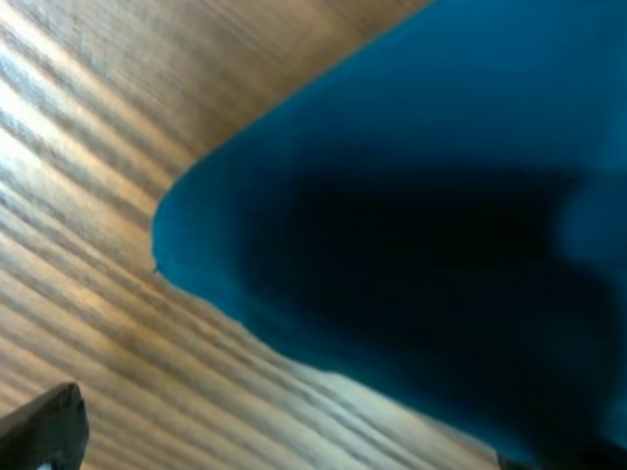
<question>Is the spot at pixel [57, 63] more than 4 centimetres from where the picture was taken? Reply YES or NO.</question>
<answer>YES</answer>
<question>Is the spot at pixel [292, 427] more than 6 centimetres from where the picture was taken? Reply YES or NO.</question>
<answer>YES</answer>
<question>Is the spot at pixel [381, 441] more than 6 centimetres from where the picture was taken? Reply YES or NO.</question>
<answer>YES</answer>
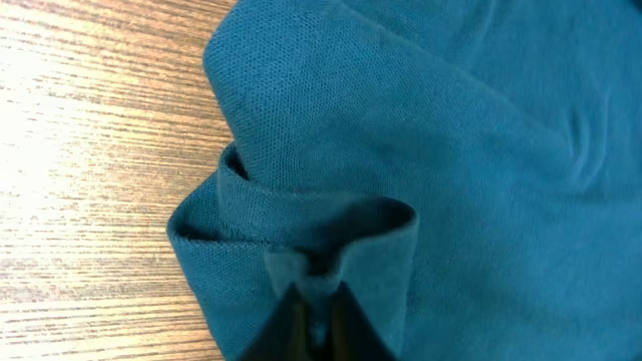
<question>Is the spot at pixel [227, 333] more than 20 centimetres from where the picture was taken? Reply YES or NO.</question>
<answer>NO</answer>
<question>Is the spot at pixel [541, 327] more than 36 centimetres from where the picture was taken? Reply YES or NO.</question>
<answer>NO</answer>
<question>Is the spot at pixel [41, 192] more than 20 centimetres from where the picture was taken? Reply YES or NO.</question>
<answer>NO</answer>
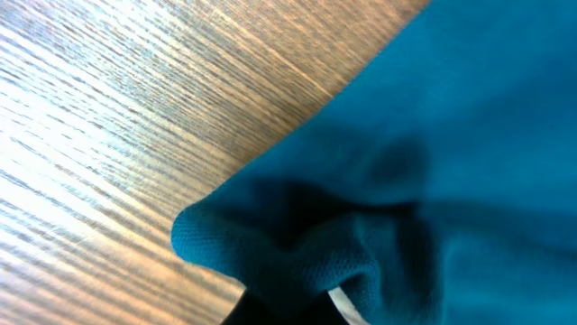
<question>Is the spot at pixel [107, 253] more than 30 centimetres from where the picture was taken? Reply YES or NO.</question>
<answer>NO</answer>
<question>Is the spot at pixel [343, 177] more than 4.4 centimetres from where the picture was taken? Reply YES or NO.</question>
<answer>YES</answer>
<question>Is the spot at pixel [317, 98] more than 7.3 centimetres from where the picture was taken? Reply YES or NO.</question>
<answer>YES</answer>
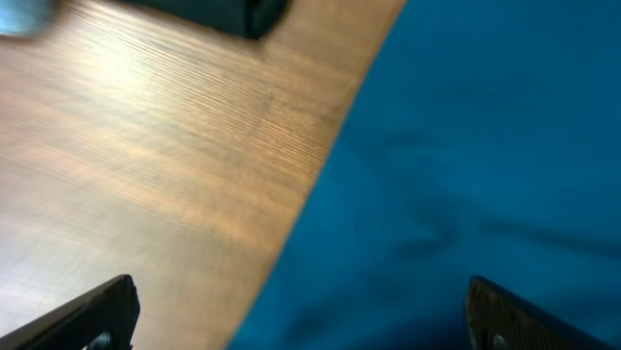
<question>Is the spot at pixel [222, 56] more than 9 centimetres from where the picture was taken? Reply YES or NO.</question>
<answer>YES</answer>
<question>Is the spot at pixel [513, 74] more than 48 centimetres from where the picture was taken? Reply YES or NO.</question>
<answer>NO</answer>
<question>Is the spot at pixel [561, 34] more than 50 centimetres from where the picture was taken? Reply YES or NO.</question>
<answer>NO</answer>
